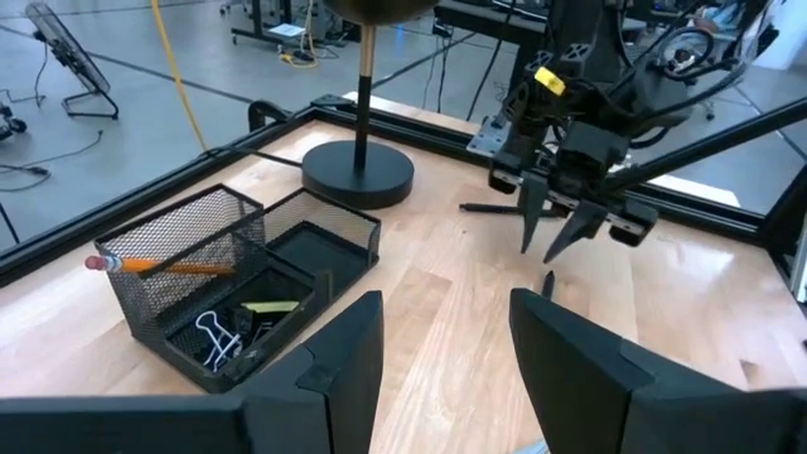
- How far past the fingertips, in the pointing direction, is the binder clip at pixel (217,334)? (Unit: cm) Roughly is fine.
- Around 17 cm forward.
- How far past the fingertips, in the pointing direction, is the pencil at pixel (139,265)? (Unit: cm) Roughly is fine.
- Around 14 cm forward.
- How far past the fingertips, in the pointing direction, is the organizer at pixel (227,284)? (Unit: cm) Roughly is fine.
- Around 22 cm forward.
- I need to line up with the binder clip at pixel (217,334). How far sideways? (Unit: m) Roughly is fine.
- 0.16 m to the left.
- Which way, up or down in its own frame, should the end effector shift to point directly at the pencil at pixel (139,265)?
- In the gripper frame, pointing straight at the pencil at pixel (139,265) requires the gripper to move down.
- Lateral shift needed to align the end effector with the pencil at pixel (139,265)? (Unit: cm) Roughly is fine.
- Close to 18 cm to the left.
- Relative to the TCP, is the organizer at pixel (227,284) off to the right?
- No
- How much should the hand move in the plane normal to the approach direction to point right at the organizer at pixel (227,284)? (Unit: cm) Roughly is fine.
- Move 16 cm to the left and 11 cm down.
